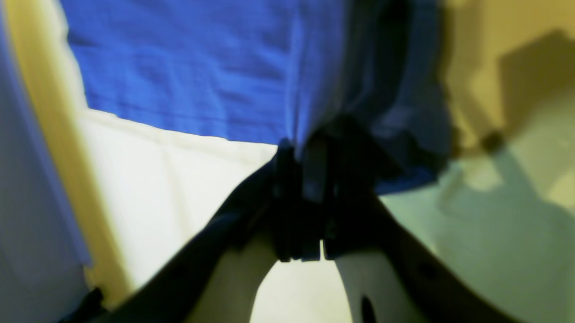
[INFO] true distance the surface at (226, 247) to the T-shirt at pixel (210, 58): 0.149 m
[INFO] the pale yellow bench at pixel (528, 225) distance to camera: 0.132 m
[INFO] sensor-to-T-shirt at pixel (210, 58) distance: 0.184 m
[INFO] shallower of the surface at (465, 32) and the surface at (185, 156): The surface at (465, 32)
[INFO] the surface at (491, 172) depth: 0.129 m
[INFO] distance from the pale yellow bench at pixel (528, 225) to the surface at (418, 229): 0.051 m
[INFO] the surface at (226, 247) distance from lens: 0.068 m
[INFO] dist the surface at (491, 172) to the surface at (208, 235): 0.131 m
